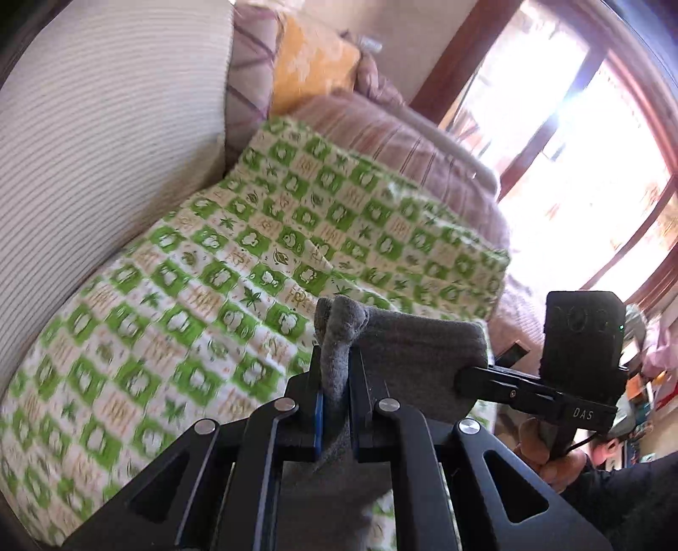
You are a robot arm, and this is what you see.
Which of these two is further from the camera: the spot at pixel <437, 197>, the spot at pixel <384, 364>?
the spot at pixel <437, 197>
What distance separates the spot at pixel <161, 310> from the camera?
0.209 metres
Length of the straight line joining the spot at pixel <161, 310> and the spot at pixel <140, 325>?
0.027 metres
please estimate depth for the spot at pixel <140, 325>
0.190 metres
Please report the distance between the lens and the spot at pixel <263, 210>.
0.360 metres
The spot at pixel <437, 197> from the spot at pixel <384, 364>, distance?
0.413 metres
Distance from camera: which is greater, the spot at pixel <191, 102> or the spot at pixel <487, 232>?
the spot at pixel <487, 232>
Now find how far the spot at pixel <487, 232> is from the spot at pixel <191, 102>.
0.581 metres
